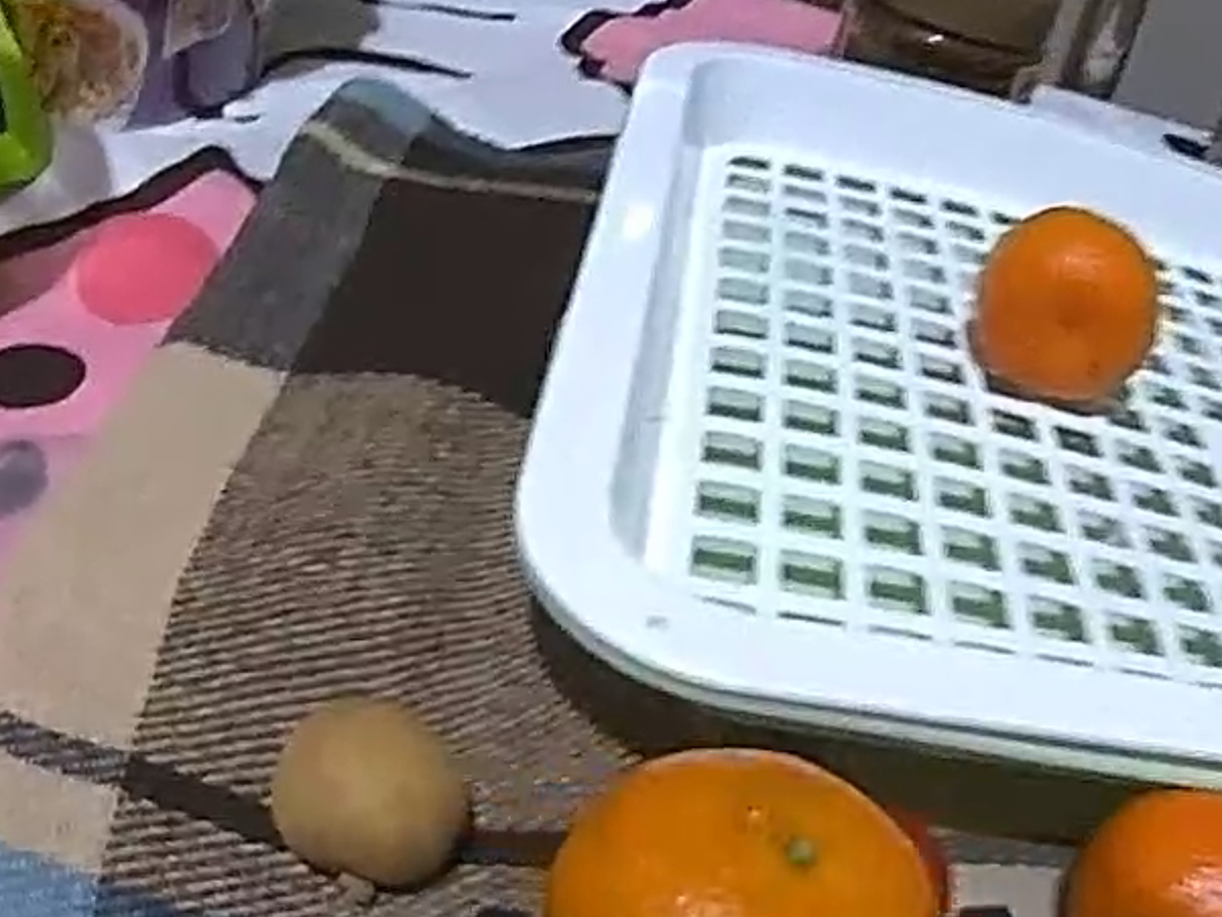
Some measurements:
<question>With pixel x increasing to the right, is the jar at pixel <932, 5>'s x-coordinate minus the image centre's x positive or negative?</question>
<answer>Positive.</answer>
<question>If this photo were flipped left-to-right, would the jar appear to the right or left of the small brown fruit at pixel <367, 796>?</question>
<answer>Left.</answer>
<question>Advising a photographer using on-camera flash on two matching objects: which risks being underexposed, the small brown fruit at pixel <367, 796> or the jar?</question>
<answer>The jar.</answer>
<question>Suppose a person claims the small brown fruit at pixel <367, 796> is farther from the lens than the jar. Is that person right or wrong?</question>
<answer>Wrong.</answer>
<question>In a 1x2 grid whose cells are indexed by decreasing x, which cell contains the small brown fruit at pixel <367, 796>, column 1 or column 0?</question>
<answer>Column 1.</answer>
